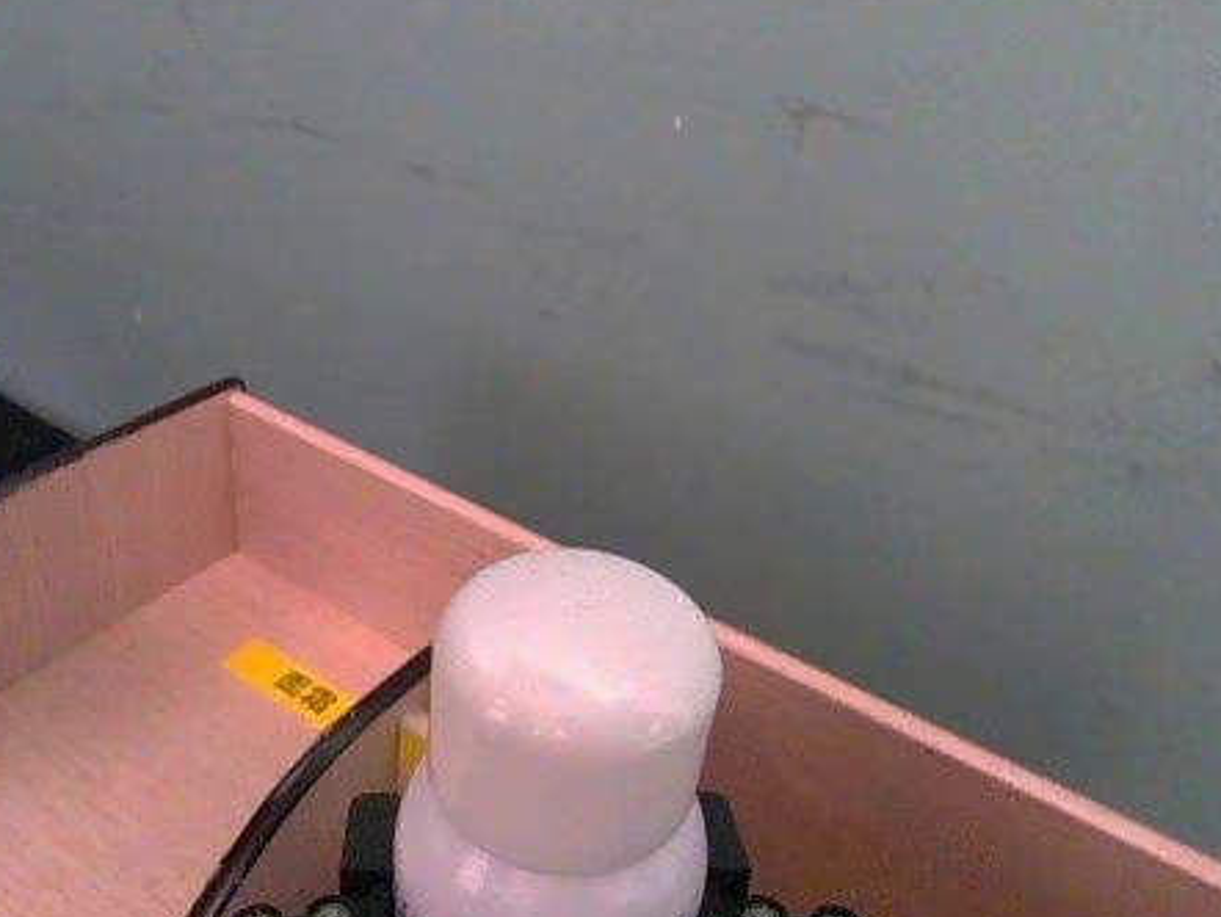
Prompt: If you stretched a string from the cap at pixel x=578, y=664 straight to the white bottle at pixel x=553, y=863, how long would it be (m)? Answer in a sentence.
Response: The distance is about 0.025 meters.

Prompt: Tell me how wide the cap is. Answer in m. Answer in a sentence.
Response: I'd estimate 0.033 meters.

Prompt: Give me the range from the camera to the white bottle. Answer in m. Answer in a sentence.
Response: The depth is 0.126 meters.

